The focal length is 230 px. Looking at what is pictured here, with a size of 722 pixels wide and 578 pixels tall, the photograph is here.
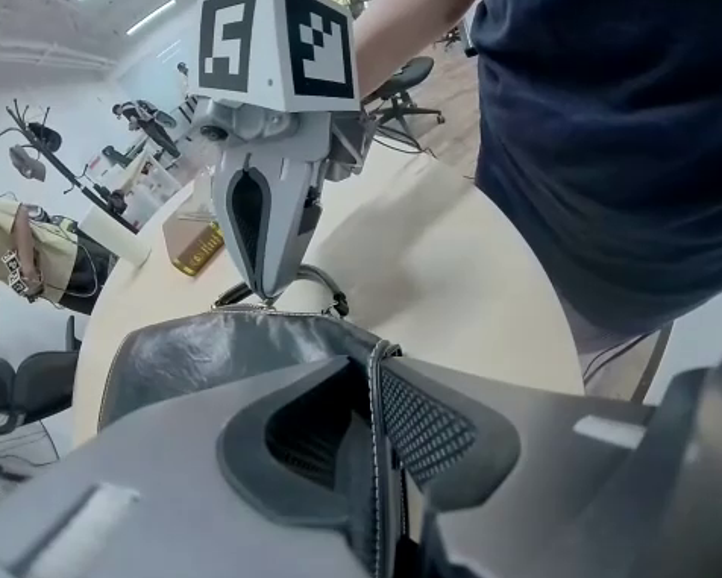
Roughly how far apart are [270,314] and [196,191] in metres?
0.291

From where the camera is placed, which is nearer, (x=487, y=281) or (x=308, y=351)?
(x=308, y=351)

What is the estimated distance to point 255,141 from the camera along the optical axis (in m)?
0.117

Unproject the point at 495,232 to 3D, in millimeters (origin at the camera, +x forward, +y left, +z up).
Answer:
(211, -140, 54)

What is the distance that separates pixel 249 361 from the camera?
0.488 ft

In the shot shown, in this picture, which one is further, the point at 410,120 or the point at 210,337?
the point at 410,120

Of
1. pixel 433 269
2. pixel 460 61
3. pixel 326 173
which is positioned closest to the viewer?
pixel 326 173

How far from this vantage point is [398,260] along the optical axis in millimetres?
234

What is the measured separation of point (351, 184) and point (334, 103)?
21.2 centimetres

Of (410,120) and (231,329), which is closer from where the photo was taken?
(231,329)

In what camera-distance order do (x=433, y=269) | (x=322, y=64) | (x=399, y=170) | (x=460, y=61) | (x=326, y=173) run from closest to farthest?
(x=322, y=64) < (x=326, y=173) < (x=433, y=269) < (x=399, y=170) < (x=460, y=61)

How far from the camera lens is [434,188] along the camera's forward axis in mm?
255

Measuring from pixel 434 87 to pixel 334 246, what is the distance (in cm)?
239.8

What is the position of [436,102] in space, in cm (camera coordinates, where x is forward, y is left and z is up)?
(148.0, -65.1, 155.5)

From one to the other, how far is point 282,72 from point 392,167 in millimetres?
251

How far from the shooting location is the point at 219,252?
32.8 centimetres

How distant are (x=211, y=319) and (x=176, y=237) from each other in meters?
0.262

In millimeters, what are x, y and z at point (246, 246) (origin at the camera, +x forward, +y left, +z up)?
(159, 87, 30)

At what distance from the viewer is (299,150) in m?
0.114

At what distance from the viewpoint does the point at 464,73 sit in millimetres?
1604

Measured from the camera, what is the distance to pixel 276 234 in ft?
0.464

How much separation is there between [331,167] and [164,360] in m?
0.215

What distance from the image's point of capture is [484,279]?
199 mm
